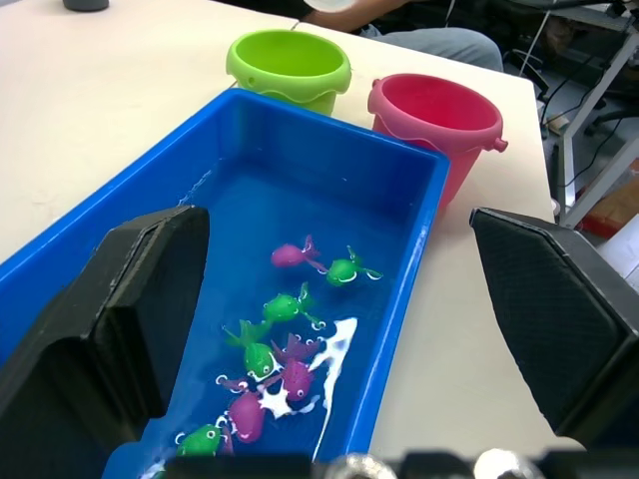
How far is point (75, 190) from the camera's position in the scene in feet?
1.06

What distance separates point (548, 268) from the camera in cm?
7.0

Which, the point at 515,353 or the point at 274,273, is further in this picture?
the point at 274,273

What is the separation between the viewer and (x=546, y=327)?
71 millimetres

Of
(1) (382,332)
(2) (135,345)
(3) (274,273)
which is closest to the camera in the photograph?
(2) (135,345)

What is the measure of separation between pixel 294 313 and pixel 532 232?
0.643ft

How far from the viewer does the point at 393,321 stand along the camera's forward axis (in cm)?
20.0

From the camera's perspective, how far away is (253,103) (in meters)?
0.34

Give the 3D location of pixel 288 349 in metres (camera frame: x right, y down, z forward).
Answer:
(-0.019, 0.068, 0.241)

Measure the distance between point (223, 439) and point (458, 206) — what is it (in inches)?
11.41

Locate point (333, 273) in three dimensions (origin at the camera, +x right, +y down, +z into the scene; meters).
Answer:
(0.010, 0.025, 0.280)

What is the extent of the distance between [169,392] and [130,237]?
29 millimetres

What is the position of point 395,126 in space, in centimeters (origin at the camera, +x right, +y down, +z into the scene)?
(6.3, -9.3, 32.7)

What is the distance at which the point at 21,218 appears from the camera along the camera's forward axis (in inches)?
11.62

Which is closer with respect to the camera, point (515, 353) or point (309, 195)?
point (515, 353)

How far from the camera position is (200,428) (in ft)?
0.66

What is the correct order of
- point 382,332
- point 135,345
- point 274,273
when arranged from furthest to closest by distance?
1. point 274,273
2. point 382,332
3. point 135,345

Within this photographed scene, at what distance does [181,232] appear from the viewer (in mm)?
76

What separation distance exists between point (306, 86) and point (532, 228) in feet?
1.02

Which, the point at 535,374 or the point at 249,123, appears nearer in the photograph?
the point at 535,374

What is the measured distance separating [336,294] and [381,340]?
8.7cm

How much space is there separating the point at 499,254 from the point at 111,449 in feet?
0.28

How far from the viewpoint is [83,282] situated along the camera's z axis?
0.202ft
